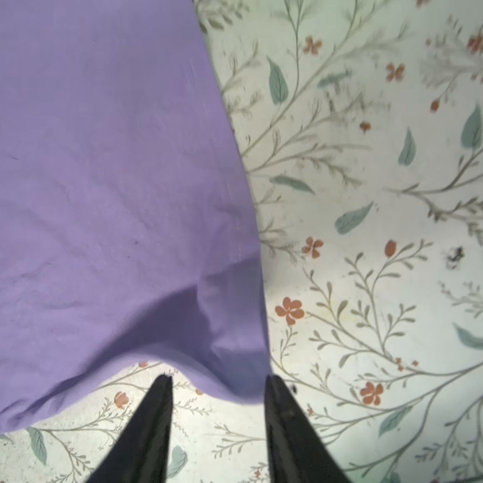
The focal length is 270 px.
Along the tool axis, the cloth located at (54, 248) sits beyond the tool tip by five inches.
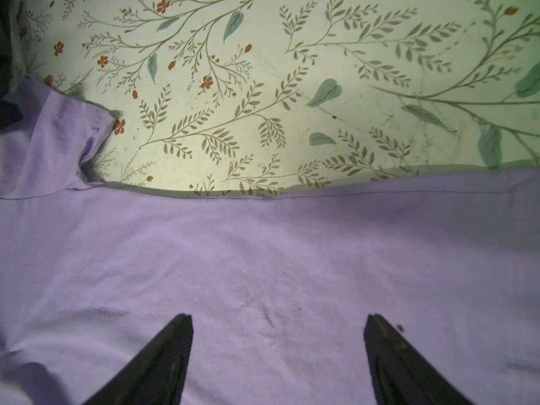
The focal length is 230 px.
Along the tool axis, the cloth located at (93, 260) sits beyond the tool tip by five inches.
